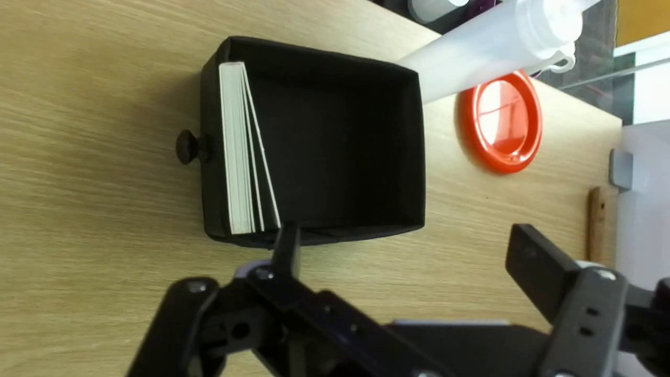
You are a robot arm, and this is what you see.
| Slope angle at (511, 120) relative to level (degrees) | 2 degrees |
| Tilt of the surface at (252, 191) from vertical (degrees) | 65 degrees |
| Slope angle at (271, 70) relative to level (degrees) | 88 degrees |
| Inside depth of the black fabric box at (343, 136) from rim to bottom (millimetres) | 66 mm |
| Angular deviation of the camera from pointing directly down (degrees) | 30 degrees |
